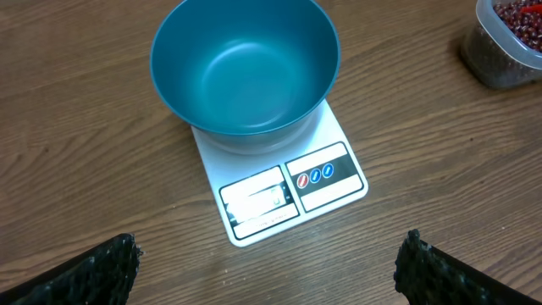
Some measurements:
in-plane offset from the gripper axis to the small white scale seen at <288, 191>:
right by 1.7 centimetres; down by 8.7 centimetres
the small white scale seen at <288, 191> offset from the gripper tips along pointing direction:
16.5 centimetres
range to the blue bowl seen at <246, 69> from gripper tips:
24.9 centimetres
